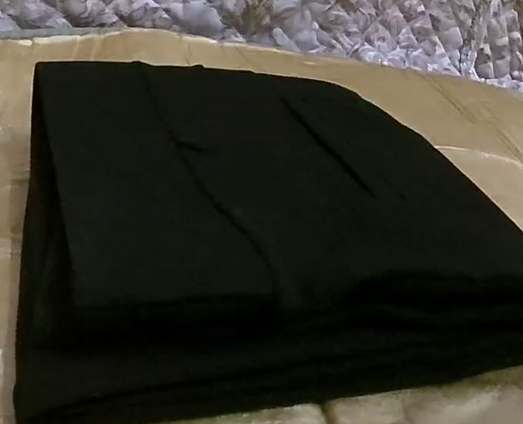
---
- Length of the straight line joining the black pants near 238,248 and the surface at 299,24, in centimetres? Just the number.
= 39.3
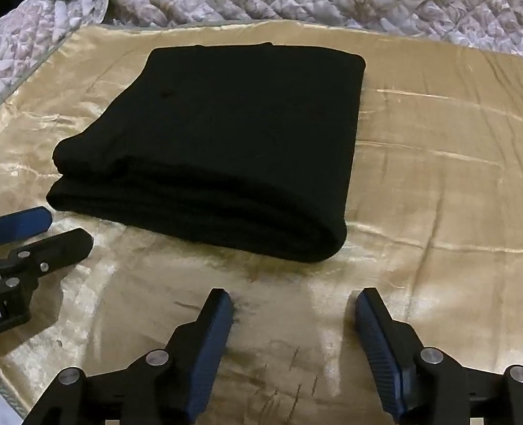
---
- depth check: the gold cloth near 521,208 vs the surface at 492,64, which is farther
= surface at 492,64
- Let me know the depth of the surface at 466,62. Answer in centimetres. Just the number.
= 24.9
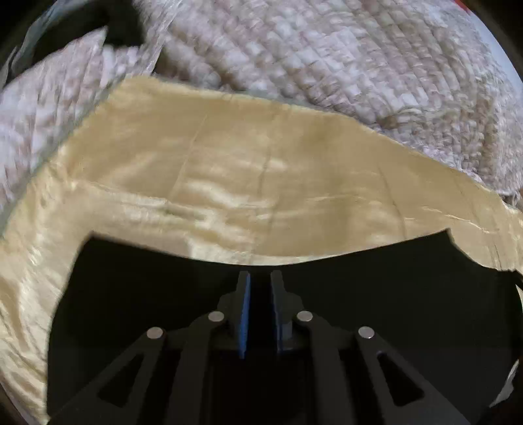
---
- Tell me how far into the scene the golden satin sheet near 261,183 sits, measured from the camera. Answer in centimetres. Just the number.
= 18.0
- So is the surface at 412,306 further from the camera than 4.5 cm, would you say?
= yes
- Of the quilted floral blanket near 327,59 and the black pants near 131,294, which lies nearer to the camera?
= black pants
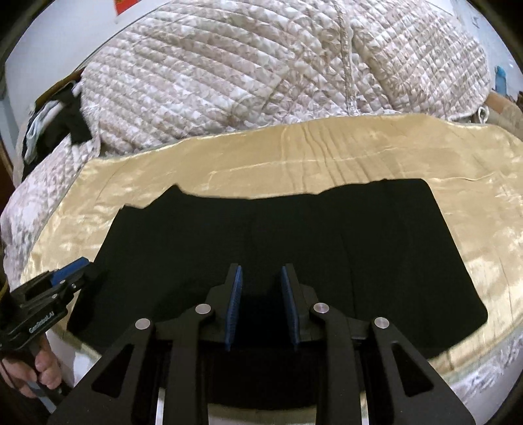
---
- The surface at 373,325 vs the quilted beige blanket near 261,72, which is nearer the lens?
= surface at 373,325
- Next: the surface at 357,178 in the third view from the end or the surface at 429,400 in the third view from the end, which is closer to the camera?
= surface at 429,400 in the third view from the end
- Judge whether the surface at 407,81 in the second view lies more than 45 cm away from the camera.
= no
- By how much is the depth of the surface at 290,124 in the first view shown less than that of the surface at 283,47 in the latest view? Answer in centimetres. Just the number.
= 9.8
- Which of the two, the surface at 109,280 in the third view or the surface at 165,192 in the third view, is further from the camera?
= surface at 165,192 in the third view
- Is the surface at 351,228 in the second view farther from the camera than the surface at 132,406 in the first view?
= yes
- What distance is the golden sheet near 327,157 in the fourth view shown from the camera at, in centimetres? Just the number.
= 27.1
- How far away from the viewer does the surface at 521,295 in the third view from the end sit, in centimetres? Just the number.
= 9.7
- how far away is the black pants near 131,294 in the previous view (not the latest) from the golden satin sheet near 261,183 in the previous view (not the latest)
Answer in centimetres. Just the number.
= 13.9
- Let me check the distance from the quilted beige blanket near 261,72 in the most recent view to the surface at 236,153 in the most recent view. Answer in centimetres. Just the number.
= 21.5
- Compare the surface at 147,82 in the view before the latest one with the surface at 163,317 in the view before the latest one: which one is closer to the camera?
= surface at 163,317 in the view before the latest one
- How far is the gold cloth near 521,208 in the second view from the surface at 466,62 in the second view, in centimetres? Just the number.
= 21.2
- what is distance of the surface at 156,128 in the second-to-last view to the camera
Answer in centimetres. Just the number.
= 19.2
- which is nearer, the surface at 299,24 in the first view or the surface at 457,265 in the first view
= surface at 457,265 in the first view
